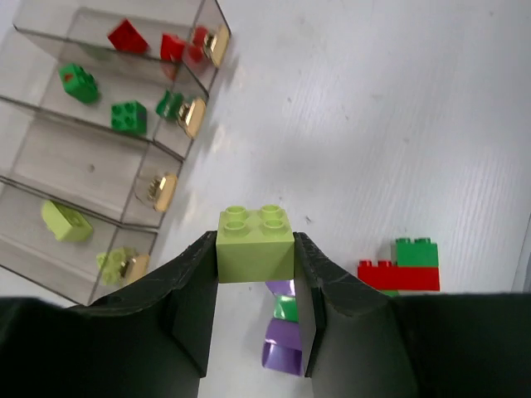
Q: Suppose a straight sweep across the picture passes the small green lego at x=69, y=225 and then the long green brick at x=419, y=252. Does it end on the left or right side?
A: right
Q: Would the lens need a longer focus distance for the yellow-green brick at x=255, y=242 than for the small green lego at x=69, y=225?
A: no
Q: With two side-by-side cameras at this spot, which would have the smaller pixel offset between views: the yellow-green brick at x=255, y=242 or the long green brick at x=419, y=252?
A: the long green brick
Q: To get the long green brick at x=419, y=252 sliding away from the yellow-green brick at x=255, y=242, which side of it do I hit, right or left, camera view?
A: left
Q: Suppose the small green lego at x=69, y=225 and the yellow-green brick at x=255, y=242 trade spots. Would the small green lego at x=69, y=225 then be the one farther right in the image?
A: yes
